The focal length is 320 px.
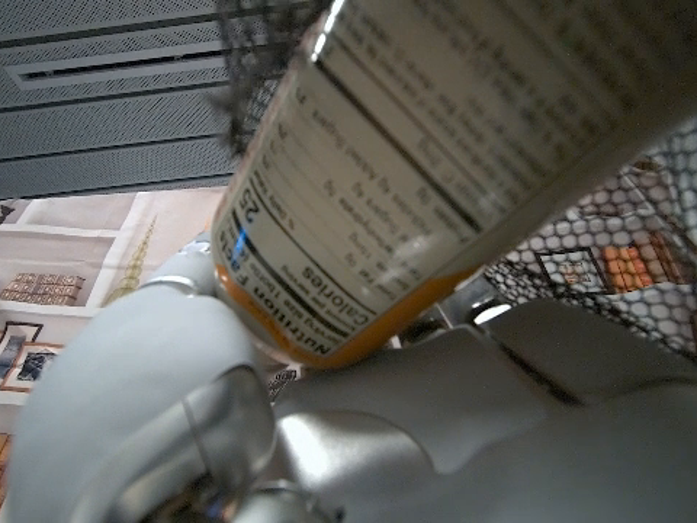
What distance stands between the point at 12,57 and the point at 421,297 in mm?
1638

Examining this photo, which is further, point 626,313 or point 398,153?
point 626,313

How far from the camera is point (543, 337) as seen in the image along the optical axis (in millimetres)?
65

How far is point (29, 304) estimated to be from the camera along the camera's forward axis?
0.505 metres

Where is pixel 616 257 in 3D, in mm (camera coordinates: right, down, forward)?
(488, -5, 658)

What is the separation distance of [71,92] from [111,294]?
1055 millimetres

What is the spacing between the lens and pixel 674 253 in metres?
0.673

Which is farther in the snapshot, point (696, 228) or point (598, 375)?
point (696, 228)

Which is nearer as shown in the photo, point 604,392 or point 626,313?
point 604,392

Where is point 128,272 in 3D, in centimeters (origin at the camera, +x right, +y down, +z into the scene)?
(-41.0, 1.9, 55.8)

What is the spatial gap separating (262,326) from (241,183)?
3.1 centimetres

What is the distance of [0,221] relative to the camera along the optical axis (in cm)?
59.3

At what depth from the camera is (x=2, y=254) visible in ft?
1.816

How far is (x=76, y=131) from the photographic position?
1207mm

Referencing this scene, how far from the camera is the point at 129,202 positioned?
2.133 feet

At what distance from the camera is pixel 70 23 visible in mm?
976

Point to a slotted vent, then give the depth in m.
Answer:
(103, 66), 1.073 m

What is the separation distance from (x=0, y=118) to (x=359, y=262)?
1.794 meters
